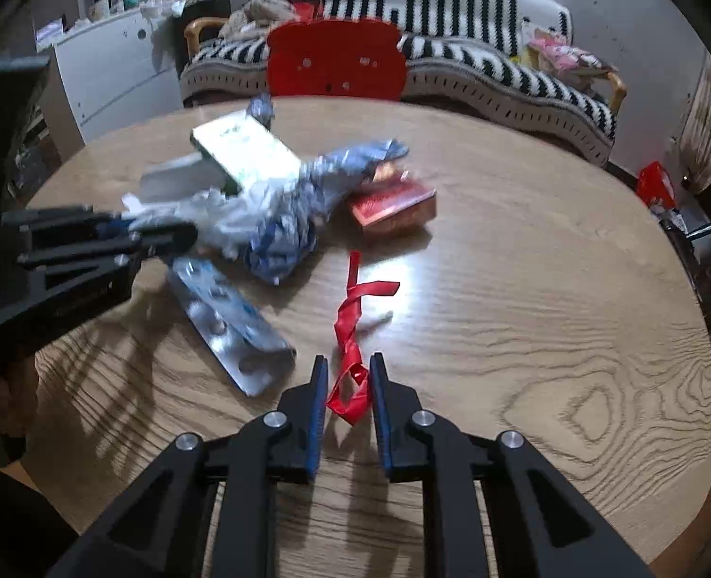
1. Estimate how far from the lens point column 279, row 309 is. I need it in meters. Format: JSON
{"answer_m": 0.161}
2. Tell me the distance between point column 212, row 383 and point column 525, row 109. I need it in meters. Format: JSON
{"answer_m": 1.009}
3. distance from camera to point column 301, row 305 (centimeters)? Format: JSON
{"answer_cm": 16.3}
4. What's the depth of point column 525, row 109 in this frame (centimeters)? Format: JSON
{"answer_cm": 65.4}
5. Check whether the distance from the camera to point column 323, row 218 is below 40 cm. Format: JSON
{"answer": true}
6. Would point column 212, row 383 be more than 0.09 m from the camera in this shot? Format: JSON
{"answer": true}
